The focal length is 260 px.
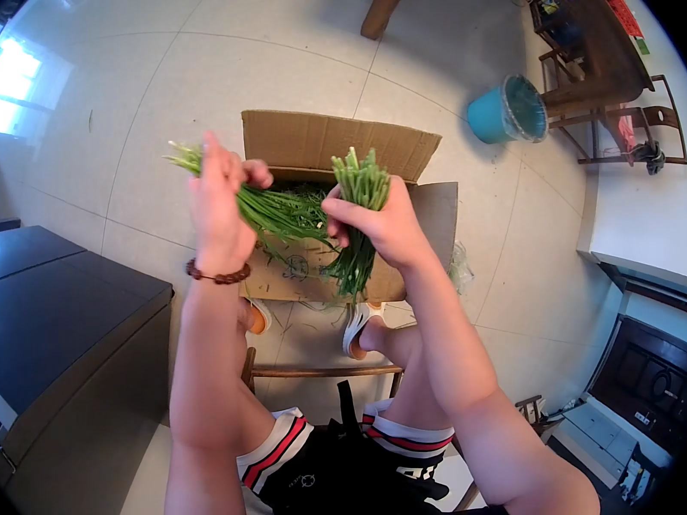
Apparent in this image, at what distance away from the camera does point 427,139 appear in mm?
449

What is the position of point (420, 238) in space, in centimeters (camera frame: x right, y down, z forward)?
(8.2, -2.0, 27.4)

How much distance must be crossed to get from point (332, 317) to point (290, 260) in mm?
440

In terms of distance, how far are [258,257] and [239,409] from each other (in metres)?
0.318

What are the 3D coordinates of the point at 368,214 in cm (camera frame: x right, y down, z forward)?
(2.4, -4.1, 25.2)

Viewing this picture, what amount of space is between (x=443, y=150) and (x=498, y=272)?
57.8 cm

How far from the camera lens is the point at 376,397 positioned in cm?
106.7

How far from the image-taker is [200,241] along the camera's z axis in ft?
0.735

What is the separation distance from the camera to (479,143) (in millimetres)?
890

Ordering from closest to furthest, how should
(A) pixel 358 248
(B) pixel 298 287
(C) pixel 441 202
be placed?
(A) pixel 358 248 → (C) pixel 441 202 → (B) pixel 298 287

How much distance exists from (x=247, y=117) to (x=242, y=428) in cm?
47.8

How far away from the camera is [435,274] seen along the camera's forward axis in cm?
28.3

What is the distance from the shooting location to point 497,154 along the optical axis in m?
0.920

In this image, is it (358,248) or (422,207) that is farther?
(422,207)

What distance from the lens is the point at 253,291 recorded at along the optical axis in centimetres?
53.5

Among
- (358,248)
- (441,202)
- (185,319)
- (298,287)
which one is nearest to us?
(185,319)

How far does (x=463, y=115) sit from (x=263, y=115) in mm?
847

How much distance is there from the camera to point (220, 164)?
8.60 inches

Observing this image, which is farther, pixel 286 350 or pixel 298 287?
pixel 286 350

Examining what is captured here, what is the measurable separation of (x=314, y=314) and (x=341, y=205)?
0.701 meters

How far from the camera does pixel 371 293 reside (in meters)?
0.560

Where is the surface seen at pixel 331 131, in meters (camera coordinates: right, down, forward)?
(-0.018, -0.219, 0.422)

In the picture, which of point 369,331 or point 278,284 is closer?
point 278,284
